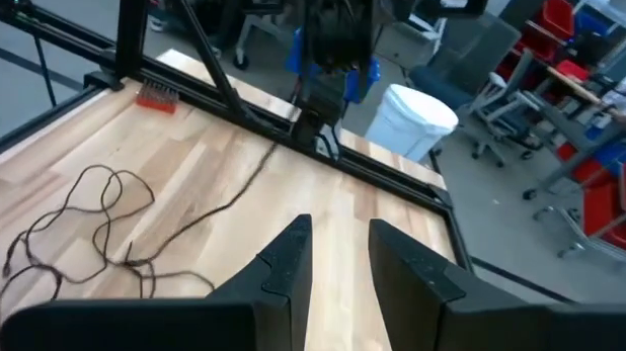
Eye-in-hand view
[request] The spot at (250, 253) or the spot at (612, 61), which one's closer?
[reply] The spot at (250, 253)
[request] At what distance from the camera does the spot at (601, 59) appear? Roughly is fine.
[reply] 3.55 m
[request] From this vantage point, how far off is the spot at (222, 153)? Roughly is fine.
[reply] 0.57 m
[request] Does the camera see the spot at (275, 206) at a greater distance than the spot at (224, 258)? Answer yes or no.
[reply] Yes
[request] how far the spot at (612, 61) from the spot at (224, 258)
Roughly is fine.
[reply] 4.85 m
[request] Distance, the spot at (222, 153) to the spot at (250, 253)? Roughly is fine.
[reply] 0.20 m
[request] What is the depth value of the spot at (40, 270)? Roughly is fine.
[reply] 0.33 m
